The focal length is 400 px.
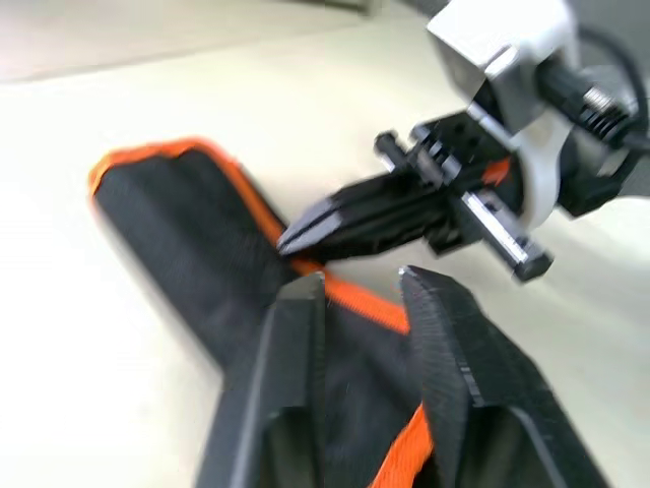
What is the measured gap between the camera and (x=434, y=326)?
7.3 cm

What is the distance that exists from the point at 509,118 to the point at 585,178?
6.5 centimetres

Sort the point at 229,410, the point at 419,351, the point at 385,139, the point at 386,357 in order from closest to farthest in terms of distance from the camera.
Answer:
1. the point at 229,410
2. the point at 419,351
3. the point at 386,357
4. the point at 385,139

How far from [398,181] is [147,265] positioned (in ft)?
0.370

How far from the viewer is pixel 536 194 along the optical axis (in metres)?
0.179

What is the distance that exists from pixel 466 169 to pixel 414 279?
92mm

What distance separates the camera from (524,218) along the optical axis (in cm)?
18.7

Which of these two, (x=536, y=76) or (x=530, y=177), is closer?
(x=536, y=76)

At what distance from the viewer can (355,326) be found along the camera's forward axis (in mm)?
165

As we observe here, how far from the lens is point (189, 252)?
0.520 ft

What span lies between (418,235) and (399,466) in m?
0.100

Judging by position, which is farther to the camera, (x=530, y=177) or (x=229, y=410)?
(x=530, y=177)

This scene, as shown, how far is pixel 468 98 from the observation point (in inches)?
6.57

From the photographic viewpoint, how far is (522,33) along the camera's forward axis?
0.129 metres

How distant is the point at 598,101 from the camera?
0.130 metres

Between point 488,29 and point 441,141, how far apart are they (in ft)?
0.150

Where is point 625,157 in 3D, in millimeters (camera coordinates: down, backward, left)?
(-38, -177, -134)

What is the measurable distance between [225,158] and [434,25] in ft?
0.363

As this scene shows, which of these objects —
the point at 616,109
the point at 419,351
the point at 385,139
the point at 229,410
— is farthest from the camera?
the point at 385,139

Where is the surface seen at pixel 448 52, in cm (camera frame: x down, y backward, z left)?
(-7.1, -14.8, -4.6)

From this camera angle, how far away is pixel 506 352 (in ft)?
0.212

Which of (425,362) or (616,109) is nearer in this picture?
(425,362)

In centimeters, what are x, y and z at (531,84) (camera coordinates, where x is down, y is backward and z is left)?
(-5.6, -14.0, -7.3)
